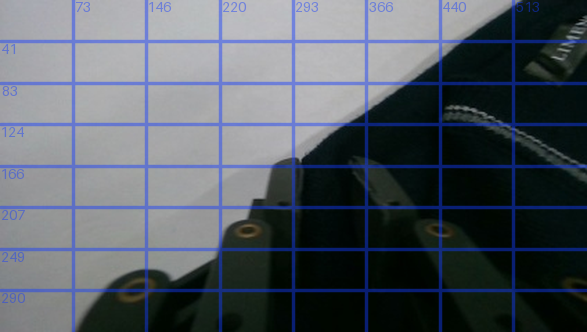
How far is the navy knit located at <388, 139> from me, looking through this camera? 11.0 cm
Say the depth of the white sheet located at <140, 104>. 12.4 cm
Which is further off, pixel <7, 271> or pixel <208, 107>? pixel <208, 107>
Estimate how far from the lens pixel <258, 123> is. 12.6 cm
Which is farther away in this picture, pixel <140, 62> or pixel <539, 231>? pixel <140, 62>
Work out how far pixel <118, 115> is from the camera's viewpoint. 12.0 cm
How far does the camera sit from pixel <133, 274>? 6.1 cm
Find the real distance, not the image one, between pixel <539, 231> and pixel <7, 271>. 16.5 cm
